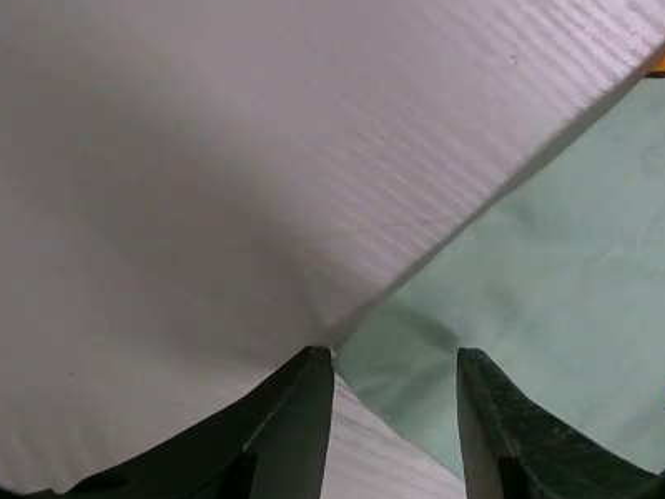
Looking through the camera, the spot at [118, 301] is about 14 cm away.
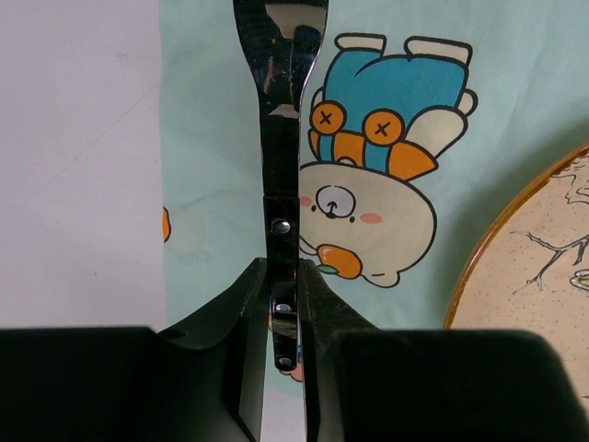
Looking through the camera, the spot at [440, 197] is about 16 cm away.
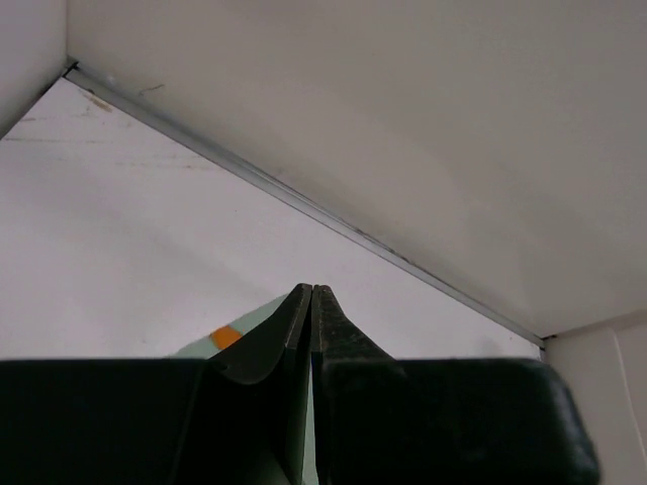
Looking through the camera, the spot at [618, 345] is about 88 cm away.
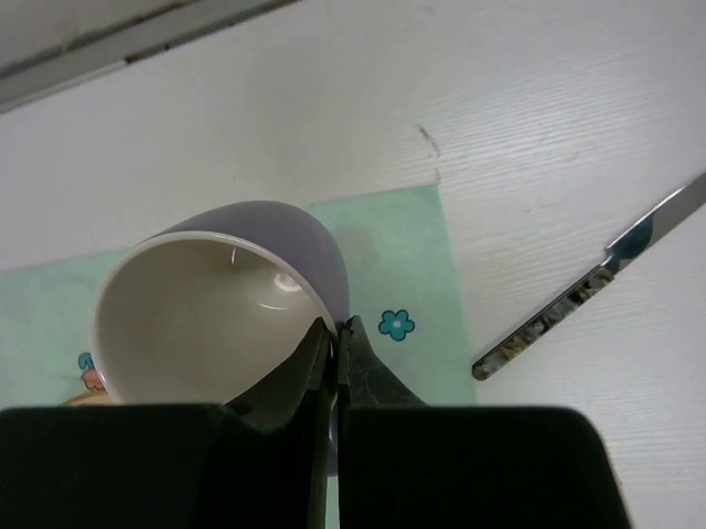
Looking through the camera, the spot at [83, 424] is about 3 cm away.
